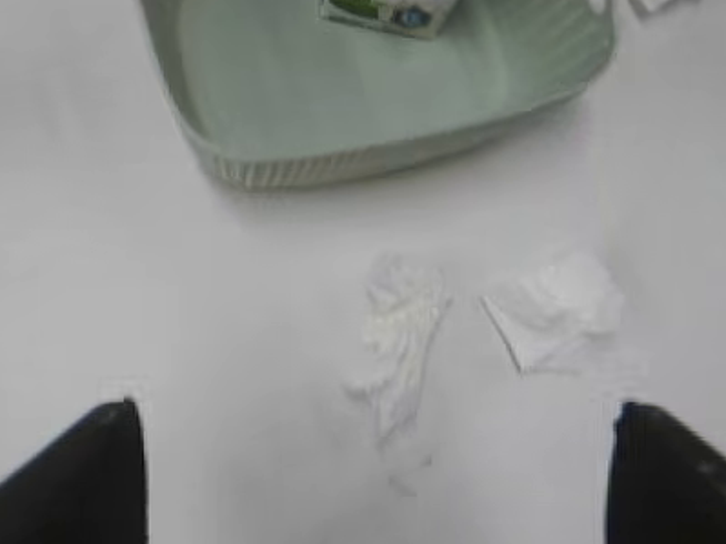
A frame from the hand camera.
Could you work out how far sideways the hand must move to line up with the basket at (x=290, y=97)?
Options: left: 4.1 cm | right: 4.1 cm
left: 4.1 cm

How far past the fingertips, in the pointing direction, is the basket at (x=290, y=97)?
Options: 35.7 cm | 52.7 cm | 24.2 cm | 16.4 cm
35.7 cm

